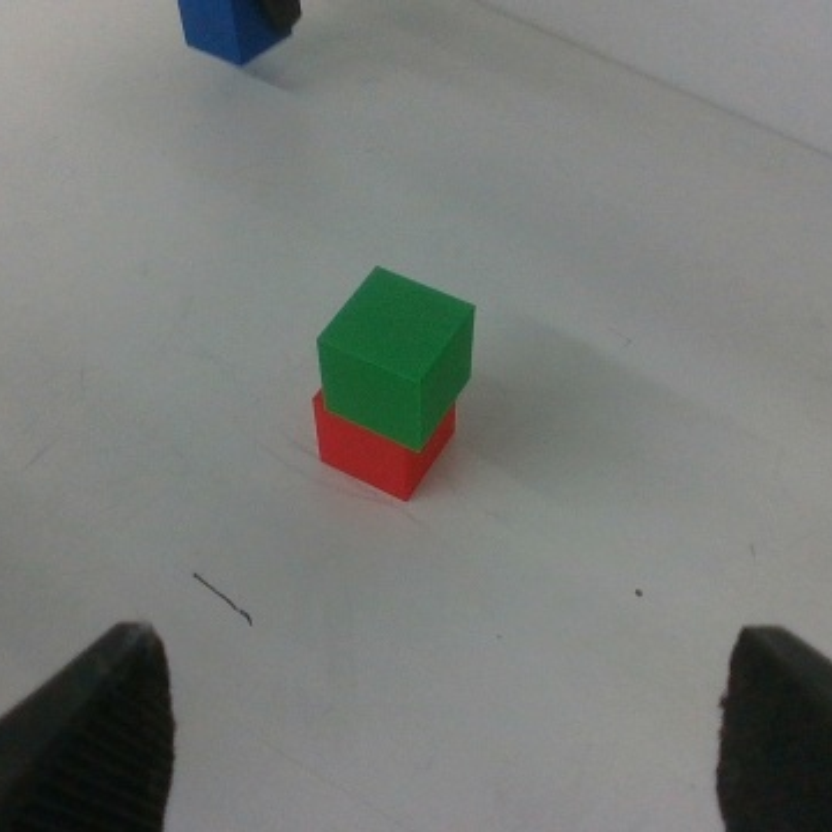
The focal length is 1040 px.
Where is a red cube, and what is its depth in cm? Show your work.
Location: (373, 458)
Endpoints: (320, 441), (437, 453)
Span in the image = √((437 - 320)² + (453 - 441)²) = 118 px
Physical span ≈ 5.7 cm
Depth = focal length × physical span / span in the image = 1040 × 5.7 / 118 = 50.2 cm
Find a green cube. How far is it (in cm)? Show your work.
Location: (398, 336)
Endpoints: (363, 424), (426, 287)
Span in the image = √((426 - 363)² + (424 - 287)²) = 151 px
Physical span ≈ 6.7 cm
Depth = focal length × physical span / span in the image = 1040 × 6.7 / 151 = 46.1 cm
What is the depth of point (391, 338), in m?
0.442
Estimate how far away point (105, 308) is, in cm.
58.8
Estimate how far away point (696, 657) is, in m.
0.457
